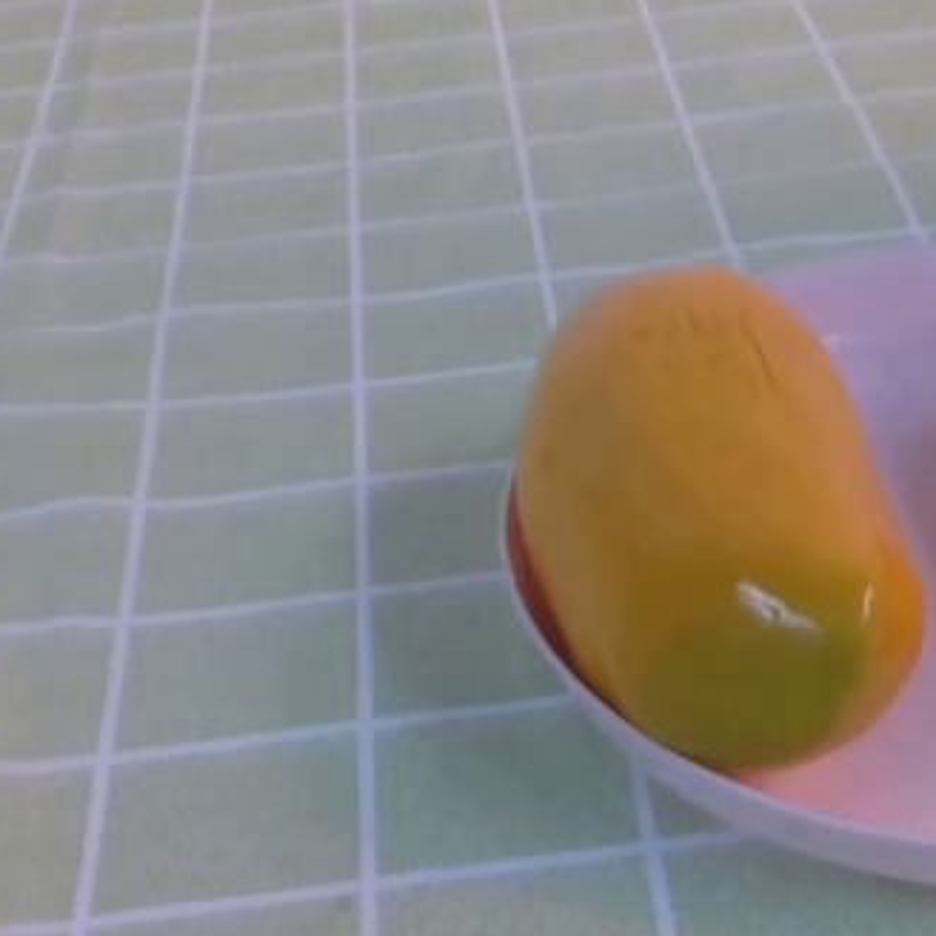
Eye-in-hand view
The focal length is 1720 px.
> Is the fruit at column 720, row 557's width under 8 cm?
yes
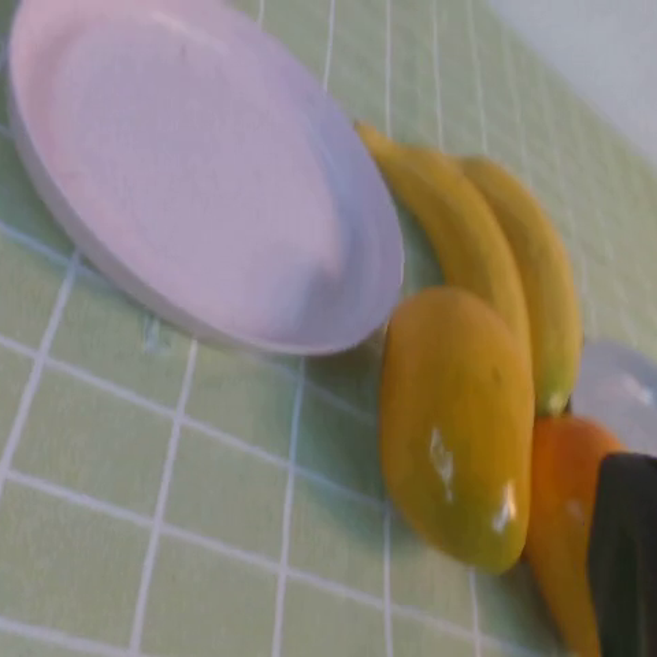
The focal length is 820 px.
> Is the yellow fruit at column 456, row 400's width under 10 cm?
yes
